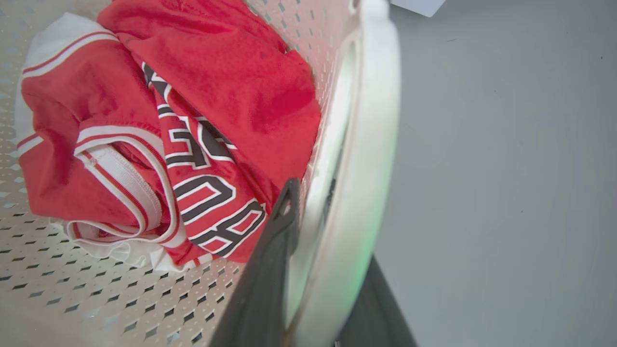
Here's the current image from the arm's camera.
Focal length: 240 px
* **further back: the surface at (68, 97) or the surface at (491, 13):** The surface at (491, 13).
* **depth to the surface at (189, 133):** 171mm.
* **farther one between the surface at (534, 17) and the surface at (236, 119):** The surface at (534, 17).
